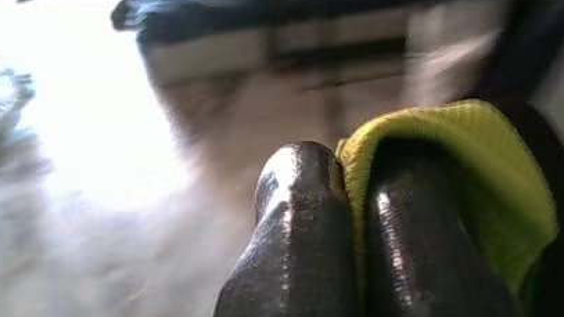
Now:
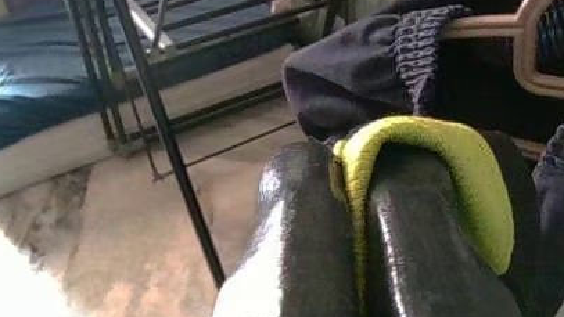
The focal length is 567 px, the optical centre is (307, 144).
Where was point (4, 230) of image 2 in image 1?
[171, 109]
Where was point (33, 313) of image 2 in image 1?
[184, 172]
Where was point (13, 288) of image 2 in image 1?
[171, 151]
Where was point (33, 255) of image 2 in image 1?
[190, 132]
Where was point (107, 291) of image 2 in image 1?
[241, 169]
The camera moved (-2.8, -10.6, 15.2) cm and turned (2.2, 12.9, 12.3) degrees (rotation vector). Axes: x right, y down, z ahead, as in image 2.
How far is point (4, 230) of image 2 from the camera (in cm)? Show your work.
Match in image 1: (171, 109)
Lens distortion: small
Without the rotation = (171, 109) rotated by (-2.2, -12.9, -12.3) degrees = (24, 175)
Parallax in y = 175 - 230 = -55 px
Pixels from centre = 175 - 144 = 31 px
Depth = (focal length * move down - pixels from centre * move ahead) / parallax = (567 * (-10.6) - 31 * 15.2) / (-55) = (-6010.2 - 471.2) / (-55) = -6481.4 / (-55) = 117.8 cm
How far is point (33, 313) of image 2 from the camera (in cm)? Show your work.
Match in image 1: (184, 172)
Lens distortion: small
Without the rotation = (184, 172) rotated by (-2.2, -12.9, -12.3) degrees = (54, 239)
Parallax in y = 239 - 313 = -74 px
Pixels from centre = 239 - 144 = 95 px
Depth = (focal length * move down - pixels from centre * move ahead) / parallax = (567 * (-10.6) - 95 * 15.2) / (-74) = (-6010.2 - 1444) / (-74) = -7454.2 / (-74) = 100.7 cm
